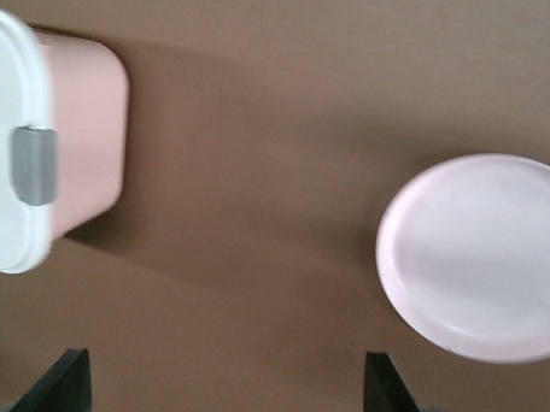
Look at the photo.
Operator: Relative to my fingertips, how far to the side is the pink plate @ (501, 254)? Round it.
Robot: Right 22 cm
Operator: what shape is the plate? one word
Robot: round
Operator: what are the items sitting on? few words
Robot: a plain brown surface
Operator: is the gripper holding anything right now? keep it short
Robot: no, nothing between the fingers
